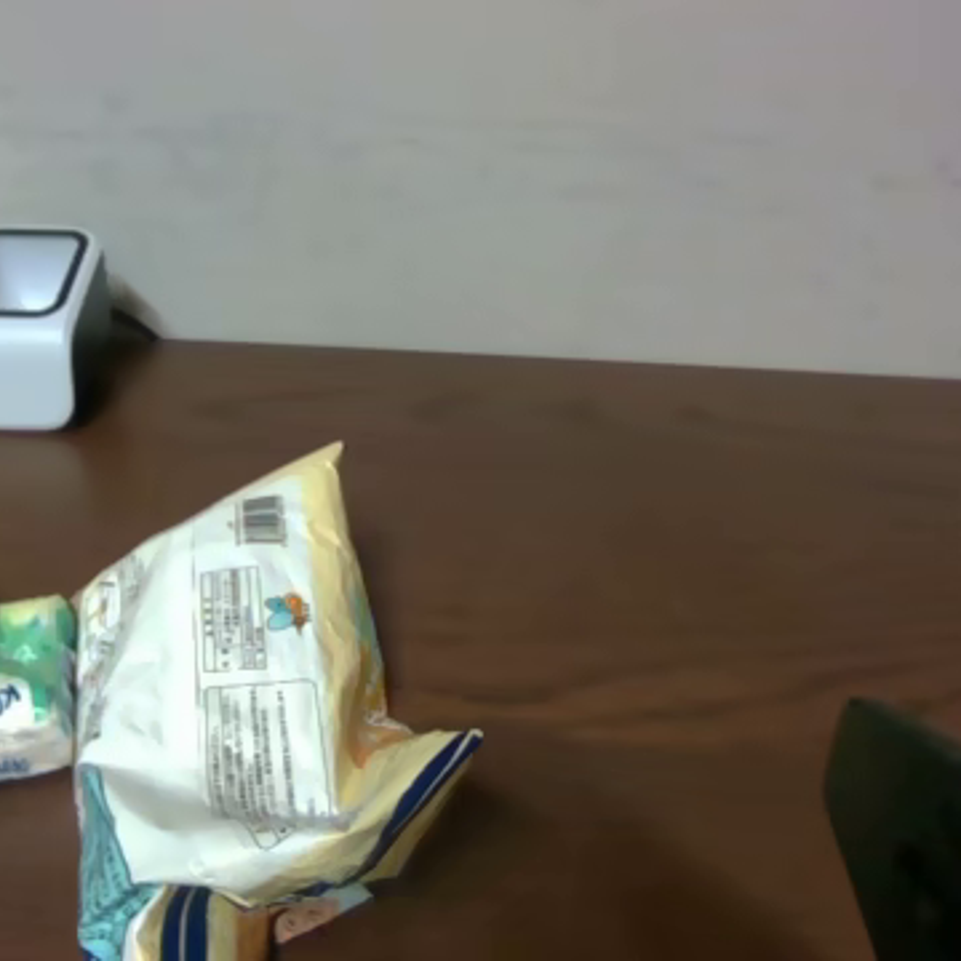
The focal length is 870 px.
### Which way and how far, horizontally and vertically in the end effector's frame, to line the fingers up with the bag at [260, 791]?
Left 1.2 in, down 4.1 in.

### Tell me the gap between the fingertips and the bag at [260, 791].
Approximately 5.9 in.

